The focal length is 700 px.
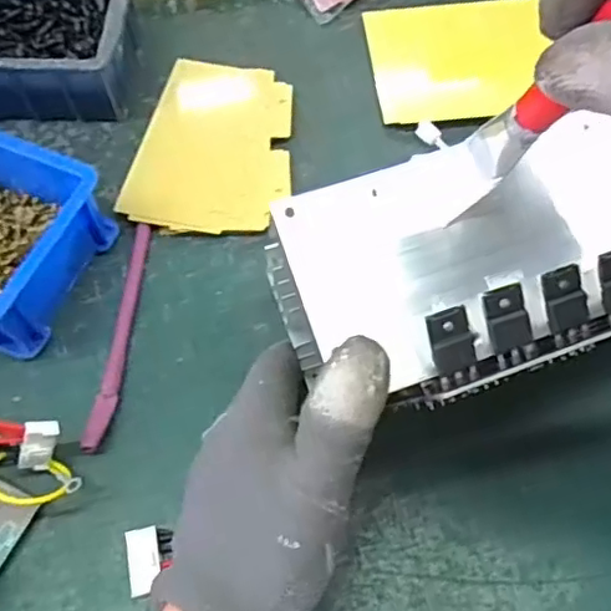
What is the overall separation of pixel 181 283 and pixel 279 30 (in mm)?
205

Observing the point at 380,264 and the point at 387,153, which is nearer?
the point at 380,264

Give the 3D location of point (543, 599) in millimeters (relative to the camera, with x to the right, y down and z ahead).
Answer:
(109, 134, 316)

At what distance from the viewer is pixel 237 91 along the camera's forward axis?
442mm

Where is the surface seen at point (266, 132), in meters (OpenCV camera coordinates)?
(-0.024, -0.107, 0.429)

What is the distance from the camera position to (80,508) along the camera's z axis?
0.349 metres

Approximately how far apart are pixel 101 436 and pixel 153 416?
1.07 inches

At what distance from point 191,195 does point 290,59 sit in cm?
12.8

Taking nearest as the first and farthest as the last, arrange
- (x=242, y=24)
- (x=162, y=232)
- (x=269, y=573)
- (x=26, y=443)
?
(x=269, y=573)
(x=26, y=443)
(x=162, y=232)
(x=242, y=24)

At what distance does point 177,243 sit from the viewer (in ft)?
1.332

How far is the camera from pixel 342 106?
17.43 inches

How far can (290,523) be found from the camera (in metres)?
0.240

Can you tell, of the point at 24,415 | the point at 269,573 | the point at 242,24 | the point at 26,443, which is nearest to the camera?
the point at 269,573

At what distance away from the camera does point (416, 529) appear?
1.092ft

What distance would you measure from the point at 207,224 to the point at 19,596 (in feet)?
0.678

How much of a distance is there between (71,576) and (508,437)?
220 mm

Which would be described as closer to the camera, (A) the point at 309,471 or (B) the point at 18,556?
(A) the point at 309,471

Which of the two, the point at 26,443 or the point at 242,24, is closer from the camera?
the point at 26,443

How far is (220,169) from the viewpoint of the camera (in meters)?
0.415

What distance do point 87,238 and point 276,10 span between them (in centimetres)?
22.3

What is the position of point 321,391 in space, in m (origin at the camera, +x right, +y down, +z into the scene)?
(0.006, 0.029, 0.234)

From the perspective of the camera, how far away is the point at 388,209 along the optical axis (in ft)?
0.849

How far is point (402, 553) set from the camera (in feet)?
1.078
